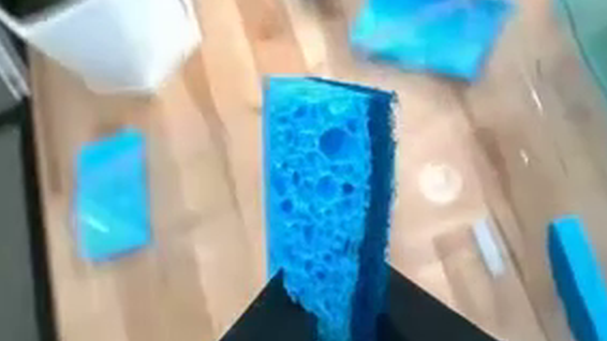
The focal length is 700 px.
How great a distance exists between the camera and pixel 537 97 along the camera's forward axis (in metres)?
0.495

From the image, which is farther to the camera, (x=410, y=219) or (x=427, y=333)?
(x=410, y=219)

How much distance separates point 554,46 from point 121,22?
32.6 centimetres

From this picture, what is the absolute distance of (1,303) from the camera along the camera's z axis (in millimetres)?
1716

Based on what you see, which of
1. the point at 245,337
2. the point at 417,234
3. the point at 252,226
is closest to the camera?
the point at 245,337

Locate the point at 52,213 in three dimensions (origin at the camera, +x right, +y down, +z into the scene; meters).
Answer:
(-0.229, 0.039, 0.629)

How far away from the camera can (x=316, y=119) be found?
88 mm

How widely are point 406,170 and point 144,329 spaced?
24.0 centimetres

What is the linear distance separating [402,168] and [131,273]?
0.782 ft

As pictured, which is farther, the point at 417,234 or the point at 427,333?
the point at 417,234

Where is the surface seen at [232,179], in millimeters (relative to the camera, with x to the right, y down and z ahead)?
(-58, 7, 568)

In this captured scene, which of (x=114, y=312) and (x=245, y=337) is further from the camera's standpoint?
(x=114, y=312)

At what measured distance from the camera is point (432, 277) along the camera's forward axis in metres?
0.478

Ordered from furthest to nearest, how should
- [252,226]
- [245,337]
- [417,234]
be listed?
[252,226], [417,234], [245,337]

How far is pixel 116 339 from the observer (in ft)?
1.823

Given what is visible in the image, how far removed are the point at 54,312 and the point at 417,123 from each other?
0.342m

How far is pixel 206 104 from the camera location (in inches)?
23.86

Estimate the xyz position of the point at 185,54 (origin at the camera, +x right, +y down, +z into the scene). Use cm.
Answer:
(-10.8, -10.5, 63.3)

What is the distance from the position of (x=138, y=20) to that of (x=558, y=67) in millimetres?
322

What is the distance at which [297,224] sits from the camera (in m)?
0.089

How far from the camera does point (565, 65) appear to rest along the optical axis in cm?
49.6

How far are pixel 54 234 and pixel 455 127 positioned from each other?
0.362 m

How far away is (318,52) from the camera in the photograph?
58.0cm
